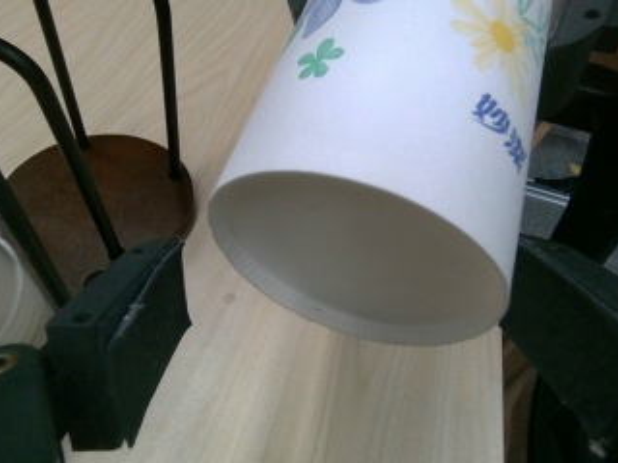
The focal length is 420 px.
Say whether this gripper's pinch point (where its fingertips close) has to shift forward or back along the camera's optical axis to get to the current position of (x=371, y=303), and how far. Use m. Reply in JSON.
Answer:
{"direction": "back", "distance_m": 0.029}

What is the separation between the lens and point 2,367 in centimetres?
6.0

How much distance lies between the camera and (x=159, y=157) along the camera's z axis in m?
0.266

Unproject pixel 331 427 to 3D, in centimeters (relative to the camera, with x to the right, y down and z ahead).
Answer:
(1.0, 9.0, 19.2)

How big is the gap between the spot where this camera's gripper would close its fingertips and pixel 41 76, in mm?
115

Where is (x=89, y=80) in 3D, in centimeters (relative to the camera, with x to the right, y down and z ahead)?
(-17.1, -11.9, 32.2)

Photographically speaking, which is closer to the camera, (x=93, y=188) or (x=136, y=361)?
(x=136, y=361)

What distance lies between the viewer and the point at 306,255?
78mm

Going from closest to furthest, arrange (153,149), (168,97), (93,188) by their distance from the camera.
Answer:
(93,188)
(168,97)
(153,149)

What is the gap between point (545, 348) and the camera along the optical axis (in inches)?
3.06

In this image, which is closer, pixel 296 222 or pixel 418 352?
pixel 296 222

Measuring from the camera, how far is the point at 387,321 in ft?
0.284

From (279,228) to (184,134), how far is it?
0.250 meters

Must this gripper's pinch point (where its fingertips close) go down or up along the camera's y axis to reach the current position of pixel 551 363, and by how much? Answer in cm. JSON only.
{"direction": "down", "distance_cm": 1.8}

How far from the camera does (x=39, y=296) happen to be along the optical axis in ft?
0.553

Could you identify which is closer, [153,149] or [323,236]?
[323,236]

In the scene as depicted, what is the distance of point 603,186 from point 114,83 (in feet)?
1.447

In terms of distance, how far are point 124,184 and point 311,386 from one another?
0.159 m

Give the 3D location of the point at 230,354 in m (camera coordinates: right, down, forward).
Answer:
(-0.039, 0.061, 0.205)

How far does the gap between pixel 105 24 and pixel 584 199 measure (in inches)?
19.04

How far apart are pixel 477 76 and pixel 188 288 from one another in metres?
0.191

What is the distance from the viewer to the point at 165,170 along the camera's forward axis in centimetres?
25.9

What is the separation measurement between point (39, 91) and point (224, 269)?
0.127 meters

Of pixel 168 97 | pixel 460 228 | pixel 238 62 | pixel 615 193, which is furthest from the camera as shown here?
pixel 615 193

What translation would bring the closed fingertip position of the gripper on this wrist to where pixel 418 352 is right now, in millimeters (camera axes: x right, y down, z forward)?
(49, 57, 108)

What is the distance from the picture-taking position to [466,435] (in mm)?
198

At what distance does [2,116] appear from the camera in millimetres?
283
